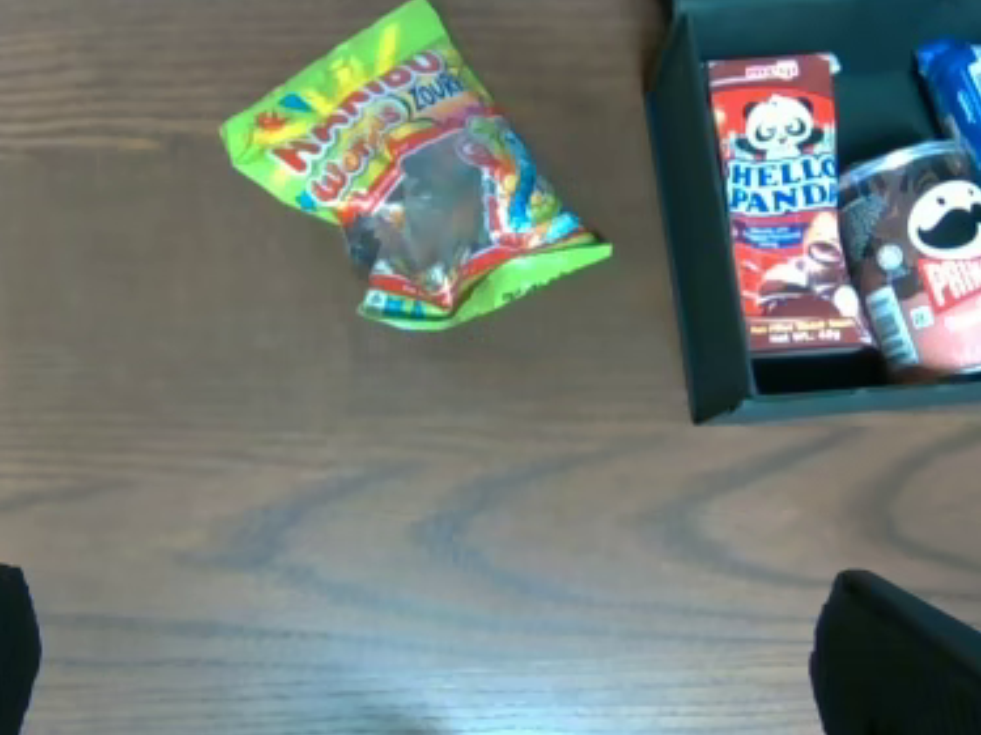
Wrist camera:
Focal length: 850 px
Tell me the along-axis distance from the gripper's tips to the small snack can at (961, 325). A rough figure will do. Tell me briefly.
Approximately 24cm.
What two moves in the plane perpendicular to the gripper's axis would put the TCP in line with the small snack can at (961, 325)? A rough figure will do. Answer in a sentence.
Shift 23cm to the right and 9cm down.
